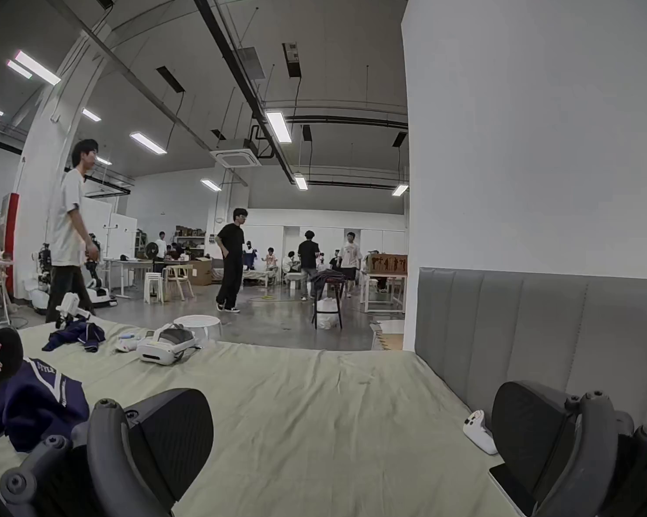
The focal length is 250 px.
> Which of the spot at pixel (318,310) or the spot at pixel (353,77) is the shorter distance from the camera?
spot at pixel (318,310)
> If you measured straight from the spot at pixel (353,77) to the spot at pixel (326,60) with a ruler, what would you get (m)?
0.78
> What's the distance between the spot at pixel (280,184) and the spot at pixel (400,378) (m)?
7.70
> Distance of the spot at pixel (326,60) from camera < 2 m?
no
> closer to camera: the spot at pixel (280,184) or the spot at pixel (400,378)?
spot at pixel (400,378)
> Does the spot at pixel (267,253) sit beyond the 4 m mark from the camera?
yes
